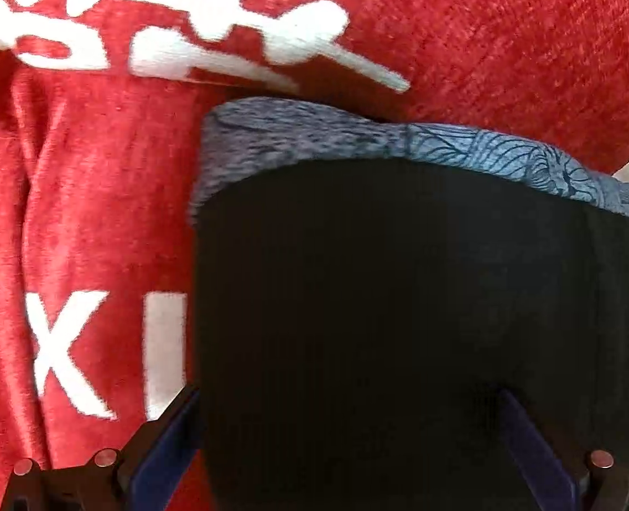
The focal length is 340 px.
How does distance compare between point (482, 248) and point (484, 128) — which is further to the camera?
point (484, 128)

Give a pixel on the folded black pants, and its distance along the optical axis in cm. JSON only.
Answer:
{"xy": [406, 330], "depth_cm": 9.1}

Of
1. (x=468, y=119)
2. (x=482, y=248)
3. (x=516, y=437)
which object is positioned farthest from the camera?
(x=468, y=119)

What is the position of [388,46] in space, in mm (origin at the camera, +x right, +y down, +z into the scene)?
(23, -71, 98)

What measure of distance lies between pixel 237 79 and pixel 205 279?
0.071 m

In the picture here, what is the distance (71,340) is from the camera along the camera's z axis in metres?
0.113

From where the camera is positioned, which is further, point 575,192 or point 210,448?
point 575,192

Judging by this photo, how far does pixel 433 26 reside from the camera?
0.091 m

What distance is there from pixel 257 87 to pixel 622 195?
199 mm

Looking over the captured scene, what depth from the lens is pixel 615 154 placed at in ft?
0.480

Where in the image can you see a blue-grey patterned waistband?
(406,147)

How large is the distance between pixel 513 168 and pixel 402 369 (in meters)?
0.081

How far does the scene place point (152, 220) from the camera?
0.129m

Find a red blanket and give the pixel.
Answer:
[544, 20]

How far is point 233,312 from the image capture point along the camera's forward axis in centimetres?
8.4

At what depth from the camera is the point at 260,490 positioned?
0.075m

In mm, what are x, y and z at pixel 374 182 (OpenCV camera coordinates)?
(17, -21, 96)

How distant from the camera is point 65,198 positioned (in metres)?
0.124

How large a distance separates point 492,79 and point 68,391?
8.43 inches

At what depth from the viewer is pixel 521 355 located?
10.0 centimetres
